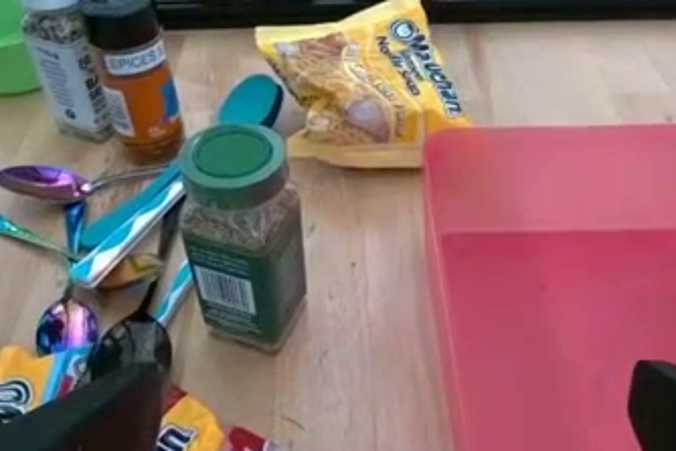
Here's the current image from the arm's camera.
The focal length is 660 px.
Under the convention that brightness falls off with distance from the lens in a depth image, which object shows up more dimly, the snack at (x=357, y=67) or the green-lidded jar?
the snack
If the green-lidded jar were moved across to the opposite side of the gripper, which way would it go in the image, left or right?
right
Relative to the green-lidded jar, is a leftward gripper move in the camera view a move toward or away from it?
toward
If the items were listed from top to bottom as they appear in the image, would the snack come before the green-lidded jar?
yes
